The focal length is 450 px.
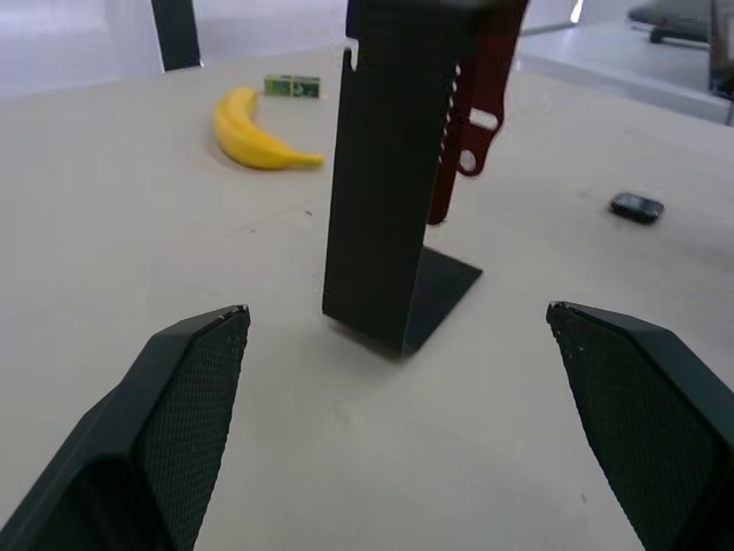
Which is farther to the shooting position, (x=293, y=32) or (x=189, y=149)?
(x=293, y=32)

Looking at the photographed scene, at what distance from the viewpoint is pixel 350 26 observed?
15.8cm

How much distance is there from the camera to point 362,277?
0.712ft

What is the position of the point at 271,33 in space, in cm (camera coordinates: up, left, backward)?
(45.4, 17.3, -83.7)

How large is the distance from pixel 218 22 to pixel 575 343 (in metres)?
0.863

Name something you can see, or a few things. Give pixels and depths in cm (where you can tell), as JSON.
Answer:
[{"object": "straps", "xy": [476, 93]}, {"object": "stand", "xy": [384, 172], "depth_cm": 18.1}]

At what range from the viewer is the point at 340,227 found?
0.208 metres

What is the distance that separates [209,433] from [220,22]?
0.862 meters

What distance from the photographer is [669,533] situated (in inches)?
2.58

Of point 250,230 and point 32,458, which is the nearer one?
point 32,458

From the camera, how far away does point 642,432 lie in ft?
0.232

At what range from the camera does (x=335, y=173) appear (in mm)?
193

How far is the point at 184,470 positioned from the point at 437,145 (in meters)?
0.135

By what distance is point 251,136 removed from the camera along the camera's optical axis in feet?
1.308

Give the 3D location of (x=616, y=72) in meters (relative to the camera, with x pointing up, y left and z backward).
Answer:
(0.429, -0.534, -0.935)

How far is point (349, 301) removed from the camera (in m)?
0.229

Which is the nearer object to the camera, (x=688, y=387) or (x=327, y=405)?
(x=688, y=387)
